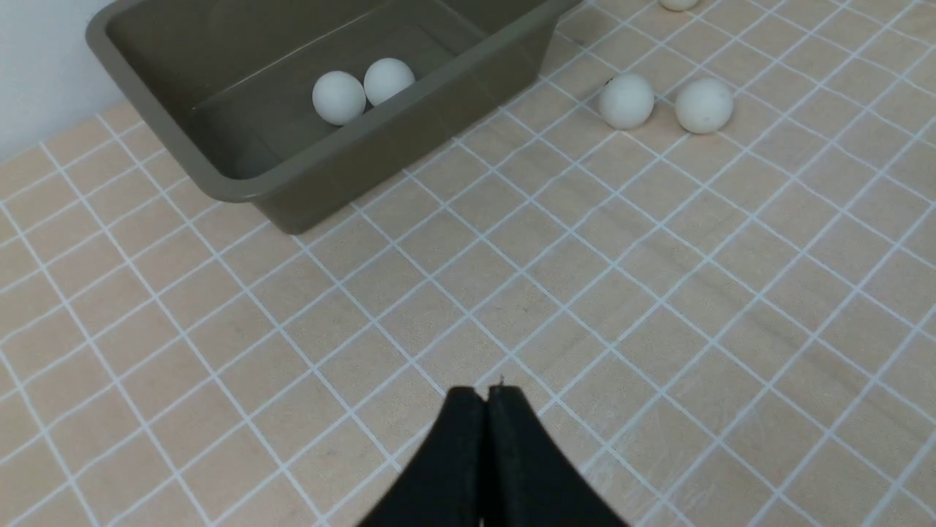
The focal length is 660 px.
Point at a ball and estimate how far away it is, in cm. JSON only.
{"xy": [625, 99], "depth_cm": 47.8}
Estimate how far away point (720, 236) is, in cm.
44.8
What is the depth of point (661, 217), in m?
0.46
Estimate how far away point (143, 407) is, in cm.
40.3
